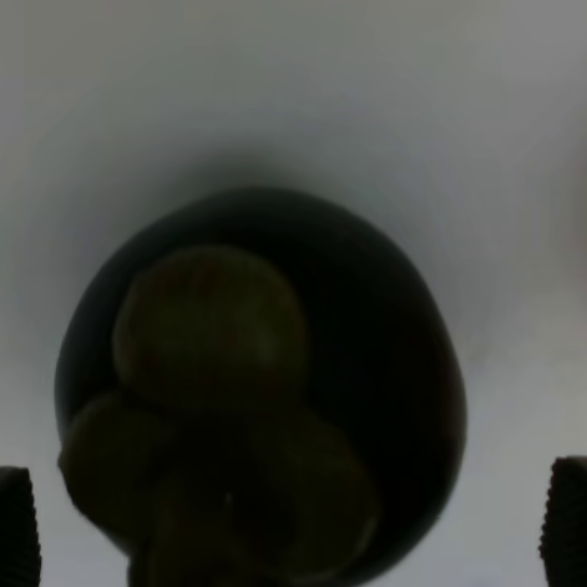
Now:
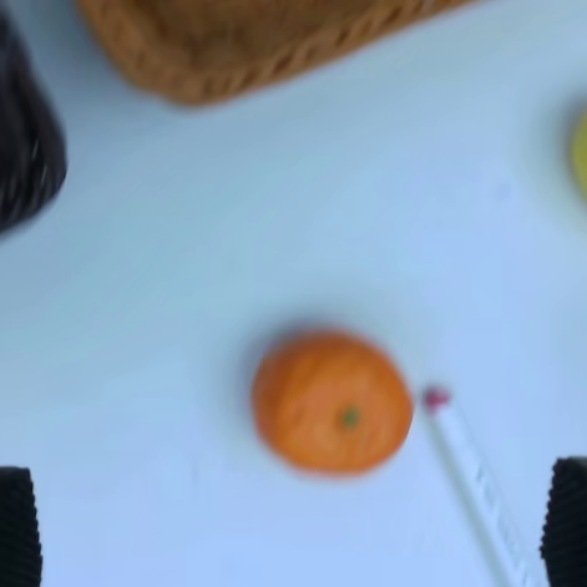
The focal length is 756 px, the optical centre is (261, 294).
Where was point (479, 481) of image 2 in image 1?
out of view
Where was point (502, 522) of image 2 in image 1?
out of view
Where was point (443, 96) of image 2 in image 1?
out of view
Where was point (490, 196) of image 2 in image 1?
out of view
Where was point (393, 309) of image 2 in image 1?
out of view
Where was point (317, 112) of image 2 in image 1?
out of view
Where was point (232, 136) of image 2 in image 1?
out of view
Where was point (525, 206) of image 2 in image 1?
out of view
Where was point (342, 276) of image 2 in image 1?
out of view
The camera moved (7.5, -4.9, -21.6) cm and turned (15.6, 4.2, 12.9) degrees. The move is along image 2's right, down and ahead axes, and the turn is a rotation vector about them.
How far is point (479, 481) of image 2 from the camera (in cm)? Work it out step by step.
In image 1: out of view, so can't triangulate
Depth by eye ≈ 40.6 cm
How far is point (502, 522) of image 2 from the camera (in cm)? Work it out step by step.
In image 1: out of view, so can't triangulate
Depth by eye ≈ 41.0 cm
